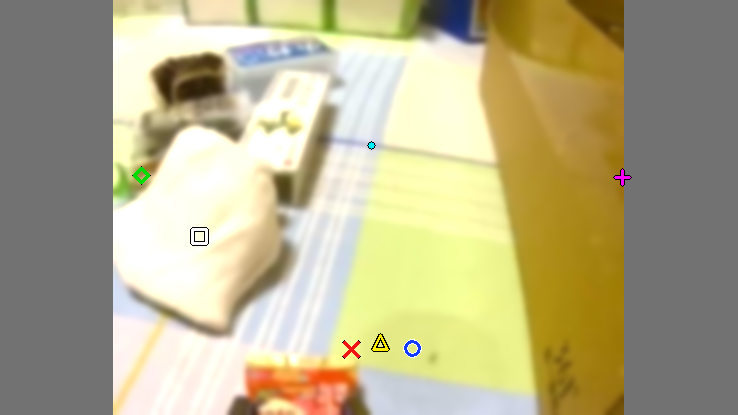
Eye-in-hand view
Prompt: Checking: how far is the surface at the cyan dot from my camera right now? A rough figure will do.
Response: Somewhere near 13in.

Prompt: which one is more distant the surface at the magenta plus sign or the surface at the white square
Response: The surface at the white square, it's more distant.

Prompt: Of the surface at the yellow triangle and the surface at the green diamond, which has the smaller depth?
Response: The surface at the yellow triangle is closer.

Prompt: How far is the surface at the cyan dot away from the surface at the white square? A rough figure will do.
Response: It's about 6in.

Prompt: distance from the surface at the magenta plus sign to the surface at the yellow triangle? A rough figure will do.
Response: Best guess: 5in.

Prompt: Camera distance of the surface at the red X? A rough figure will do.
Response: Estimated at 8in.

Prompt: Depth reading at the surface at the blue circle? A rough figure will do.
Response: That's 8in.

